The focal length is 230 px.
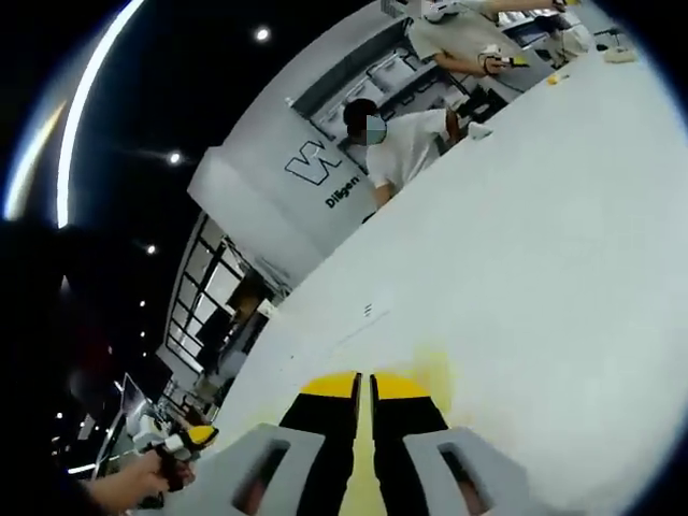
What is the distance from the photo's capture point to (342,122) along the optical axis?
5.456 feet

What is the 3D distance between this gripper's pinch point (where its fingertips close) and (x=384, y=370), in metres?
0.102

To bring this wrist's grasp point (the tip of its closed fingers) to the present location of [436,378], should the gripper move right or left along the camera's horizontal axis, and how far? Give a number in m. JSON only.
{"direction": "right", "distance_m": 0.053}

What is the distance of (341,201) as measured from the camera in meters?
2.569

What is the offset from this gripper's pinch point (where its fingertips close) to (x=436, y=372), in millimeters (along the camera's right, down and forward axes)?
(54, 27, 38)

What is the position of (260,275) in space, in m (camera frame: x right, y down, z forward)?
(-1.167, 0.050, 2.588)

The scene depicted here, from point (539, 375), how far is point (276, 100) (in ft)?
9.958

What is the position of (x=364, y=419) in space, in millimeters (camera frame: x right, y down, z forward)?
(7, 135, 176)

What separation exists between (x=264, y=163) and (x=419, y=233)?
262.5 centimetres

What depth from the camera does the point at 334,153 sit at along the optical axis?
2324 millimetres

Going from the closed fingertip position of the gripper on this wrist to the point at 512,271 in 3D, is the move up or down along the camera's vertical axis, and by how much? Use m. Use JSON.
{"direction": "up", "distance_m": 0.056}

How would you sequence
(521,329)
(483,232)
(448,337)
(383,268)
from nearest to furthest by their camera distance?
(521,329) < (448,337) < (483,232) < (383,268)

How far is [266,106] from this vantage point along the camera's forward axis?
204.9 centimetres

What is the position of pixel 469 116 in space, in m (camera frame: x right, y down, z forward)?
(0.955, -1.322, 1.434)

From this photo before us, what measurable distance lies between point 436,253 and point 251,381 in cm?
61.2

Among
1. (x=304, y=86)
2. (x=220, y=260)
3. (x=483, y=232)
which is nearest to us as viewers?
(x=483, y=232)

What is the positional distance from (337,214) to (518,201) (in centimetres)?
251.8

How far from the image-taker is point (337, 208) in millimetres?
2603

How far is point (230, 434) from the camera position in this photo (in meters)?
0.375

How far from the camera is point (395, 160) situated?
123.0 centimetres

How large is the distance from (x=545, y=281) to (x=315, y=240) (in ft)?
8.603

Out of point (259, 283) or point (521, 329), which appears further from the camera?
point (259, 283)

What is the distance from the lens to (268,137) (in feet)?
7.322

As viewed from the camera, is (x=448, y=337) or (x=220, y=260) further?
(x=220, y=260)

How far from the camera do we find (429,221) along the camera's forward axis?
41.0 centimetres

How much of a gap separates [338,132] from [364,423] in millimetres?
2059
